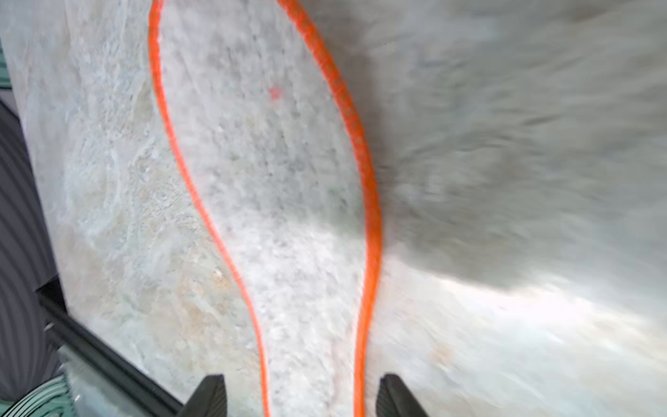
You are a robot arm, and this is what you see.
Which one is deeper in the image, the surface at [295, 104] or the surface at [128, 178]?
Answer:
The surface at [128, 178].
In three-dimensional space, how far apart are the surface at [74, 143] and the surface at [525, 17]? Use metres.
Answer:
0.247 m or so.
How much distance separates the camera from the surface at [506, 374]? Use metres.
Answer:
About 0.124 m.
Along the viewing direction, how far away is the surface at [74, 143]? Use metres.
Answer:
The depth is 0.194 m.
